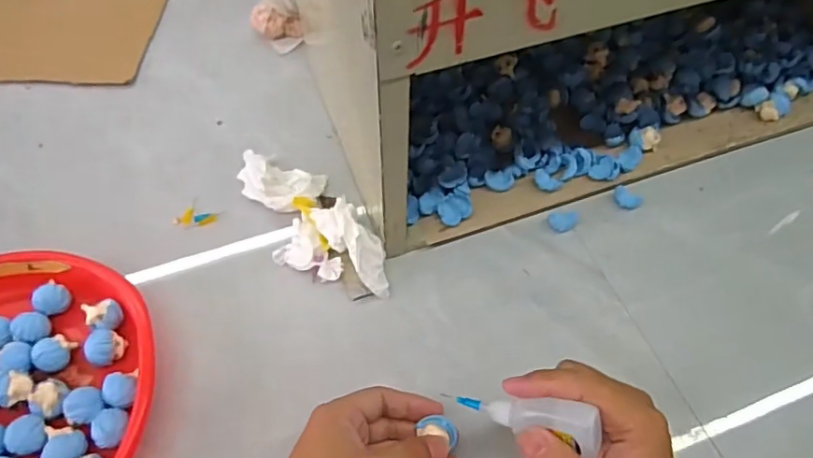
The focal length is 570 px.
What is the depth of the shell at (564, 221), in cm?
53.8
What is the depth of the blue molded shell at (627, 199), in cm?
55.2
